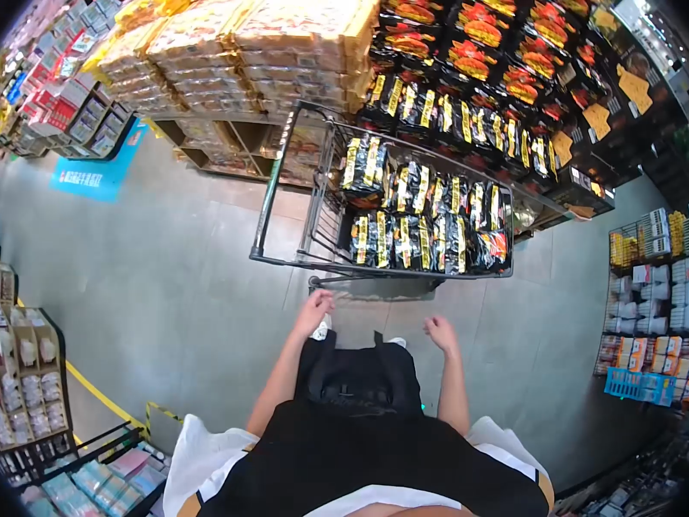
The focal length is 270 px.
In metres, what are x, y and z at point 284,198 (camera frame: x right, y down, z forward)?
(-0.343, -0.344, 1.464)

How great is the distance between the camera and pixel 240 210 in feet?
5.022

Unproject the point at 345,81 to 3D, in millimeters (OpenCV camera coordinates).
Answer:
(1, -474, 600)

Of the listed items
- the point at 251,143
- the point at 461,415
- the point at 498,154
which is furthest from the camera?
the point at 251,143

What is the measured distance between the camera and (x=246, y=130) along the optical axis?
101.4 cm

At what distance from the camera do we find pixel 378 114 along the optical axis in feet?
2.445

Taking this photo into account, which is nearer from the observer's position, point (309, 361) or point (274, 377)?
point (274, 377)

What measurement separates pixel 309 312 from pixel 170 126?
1253mm

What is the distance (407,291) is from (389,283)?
0.119 meters

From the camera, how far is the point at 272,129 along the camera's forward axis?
110.1 cm

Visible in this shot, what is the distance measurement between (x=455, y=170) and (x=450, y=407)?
31.66 inches

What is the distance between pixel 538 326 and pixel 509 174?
1.228 metres

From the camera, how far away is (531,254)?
1530 millimetres

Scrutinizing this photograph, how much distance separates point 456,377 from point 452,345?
0.266ft

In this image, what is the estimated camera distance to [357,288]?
150.2cm

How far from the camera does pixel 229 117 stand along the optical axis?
878mm

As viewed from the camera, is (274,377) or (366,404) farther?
(274,377)

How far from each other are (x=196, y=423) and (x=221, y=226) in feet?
4.531

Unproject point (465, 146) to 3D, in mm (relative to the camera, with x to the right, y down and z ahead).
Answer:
(405, -376, 767)

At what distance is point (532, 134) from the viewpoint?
0.741 meters

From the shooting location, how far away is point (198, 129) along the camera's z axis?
3.371 feet

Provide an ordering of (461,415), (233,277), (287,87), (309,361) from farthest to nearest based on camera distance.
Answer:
(233,277) → (287,87) → (309,361) → (461,415)
